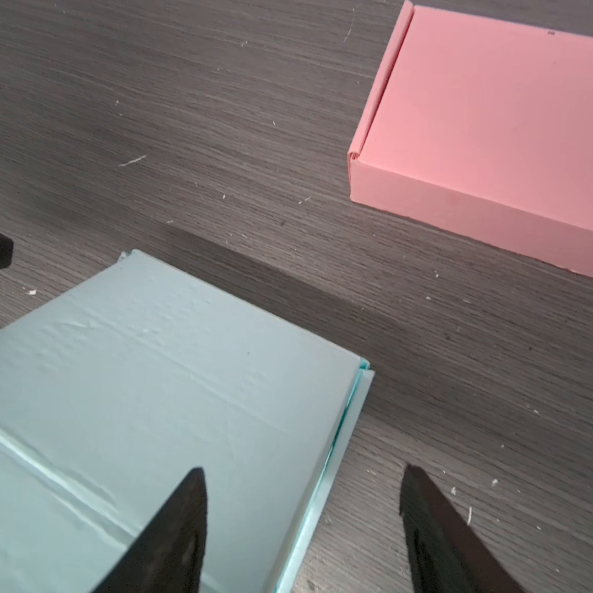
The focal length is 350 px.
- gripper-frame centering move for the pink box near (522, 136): right by 10.8 cm / up by 7.3 cm
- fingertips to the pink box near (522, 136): 18.5 cm
